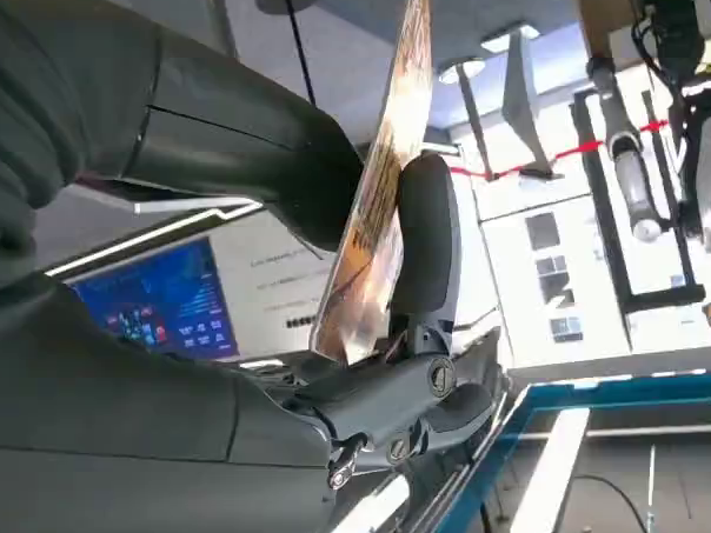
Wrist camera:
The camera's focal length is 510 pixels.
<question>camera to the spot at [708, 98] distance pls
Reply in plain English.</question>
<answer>The spot at [708, 98] is at a depth of 1.46 meters.</answer>
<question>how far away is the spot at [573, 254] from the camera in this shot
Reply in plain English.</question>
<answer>The range from the camera to the spot at [573, 254] is 5.23 meters.</answer>
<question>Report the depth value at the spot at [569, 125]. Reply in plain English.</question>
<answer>The distance between the lens and the spot at [569, 125] is 5.17 meters.</answer>
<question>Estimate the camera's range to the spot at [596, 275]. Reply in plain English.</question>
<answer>The depth of the spot at [596, 275] is 5.16 meters.</answer>
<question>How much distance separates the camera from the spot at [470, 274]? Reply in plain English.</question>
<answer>The photo places the spot at [470, 274] at a depth of 5.34 meters.</answer>
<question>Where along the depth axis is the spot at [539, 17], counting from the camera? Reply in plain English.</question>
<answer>The camera sees the spot at [539, 17] at a depth of 3.09 meters.</answer>
